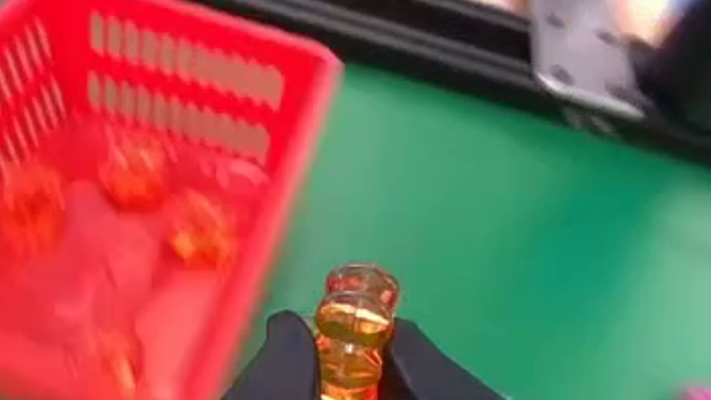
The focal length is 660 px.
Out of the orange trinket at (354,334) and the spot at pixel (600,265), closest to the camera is the orange trinket at (354,334).
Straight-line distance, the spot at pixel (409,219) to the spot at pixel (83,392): 166 millimetres.
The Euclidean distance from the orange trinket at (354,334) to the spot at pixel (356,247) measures 164 millimetres.
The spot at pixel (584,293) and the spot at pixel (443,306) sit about 66 millimetres from each other.
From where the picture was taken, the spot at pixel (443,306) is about 251 millimetres away.
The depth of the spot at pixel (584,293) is 277 millimetres.
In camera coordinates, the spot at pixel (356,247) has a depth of 260 millimetres.
